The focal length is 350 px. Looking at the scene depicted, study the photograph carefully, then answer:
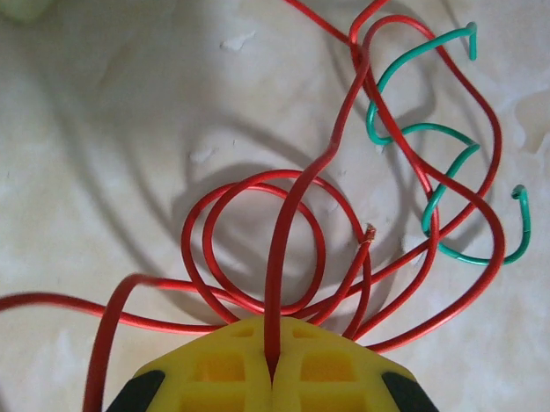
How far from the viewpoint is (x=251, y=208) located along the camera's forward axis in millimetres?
132

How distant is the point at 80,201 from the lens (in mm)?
115

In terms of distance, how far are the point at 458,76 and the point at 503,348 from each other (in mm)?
130

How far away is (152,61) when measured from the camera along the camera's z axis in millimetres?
132

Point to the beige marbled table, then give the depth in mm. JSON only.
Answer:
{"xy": [127, 127], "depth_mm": 125}

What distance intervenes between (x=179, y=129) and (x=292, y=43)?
0.212 feet

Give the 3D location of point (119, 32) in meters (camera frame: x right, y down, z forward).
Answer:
(-0.060, -0.066, 0.131)

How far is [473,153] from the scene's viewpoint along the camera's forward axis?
0.16 metres

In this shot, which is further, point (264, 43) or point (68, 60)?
point (264, 43)

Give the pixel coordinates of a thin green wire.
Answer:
(433, 202)

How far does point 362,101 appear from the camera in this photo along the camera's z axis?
156 millimetres

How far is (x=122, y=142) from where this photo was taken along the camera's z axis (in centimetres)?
12.3

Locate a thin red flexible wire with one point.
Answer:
[280,260]

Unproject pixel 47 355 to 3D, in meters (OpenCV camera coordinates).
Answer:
(-0.070, 0.046, 0.104)

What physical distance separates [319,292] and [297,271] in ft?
0.04

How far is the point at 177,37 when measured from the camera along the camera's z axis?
13.7 cm

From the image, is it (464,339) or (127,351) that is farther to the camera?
(464,339)

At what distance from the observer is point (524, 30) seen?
0.20m

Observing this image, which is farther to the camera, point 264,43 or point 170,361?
point 264,43
